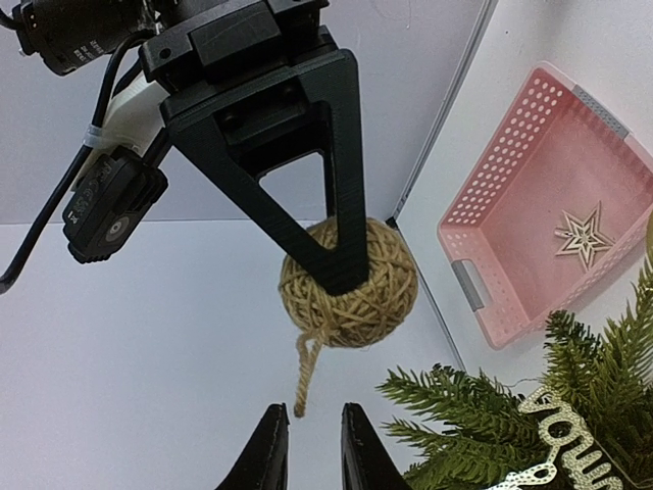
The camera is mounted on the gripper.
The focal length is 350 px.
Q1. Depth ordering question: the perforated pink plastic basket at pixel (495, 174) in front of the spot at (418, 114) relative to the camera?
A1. yes

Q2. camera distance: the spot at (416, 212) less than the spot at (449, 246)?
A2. no

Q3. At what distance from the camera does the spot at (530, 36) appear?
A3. 38 centimeters

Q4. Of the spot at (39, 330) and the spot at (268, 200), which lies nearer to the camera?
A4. the spot at (268, 200)

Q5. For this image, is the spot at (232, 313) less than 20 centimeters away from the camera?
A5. no

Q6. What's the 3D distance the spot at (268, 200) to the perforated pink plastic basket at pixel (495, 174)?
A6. 42 centimeters

